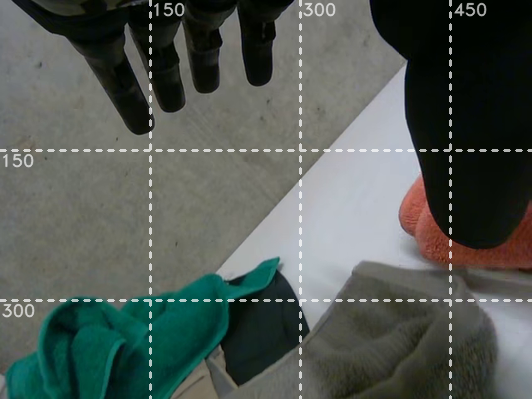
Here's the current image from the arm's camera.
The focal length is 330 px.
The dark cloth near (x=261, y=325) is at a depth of 0.366 m.
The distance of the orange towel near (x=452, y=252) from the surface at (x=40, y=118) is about 0.652 m.
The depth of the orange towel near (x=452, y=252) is 0.225 m.
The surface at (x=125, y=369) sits 0.328 m from the camera.
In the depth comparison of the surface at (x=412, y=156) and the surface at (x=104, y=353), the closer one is the surface at (x=104, y=353).
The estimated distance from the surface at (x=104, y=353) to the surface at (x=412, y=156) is 0.414 m.
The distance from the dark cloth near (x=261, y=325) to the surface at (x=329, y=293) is 0.088 m.
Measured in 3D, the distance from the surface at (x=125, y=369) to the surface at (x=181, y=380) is 0.059 m.
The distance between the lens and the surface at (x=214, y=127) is 0.661 m.
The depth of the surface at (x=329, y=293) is 0.339 m.
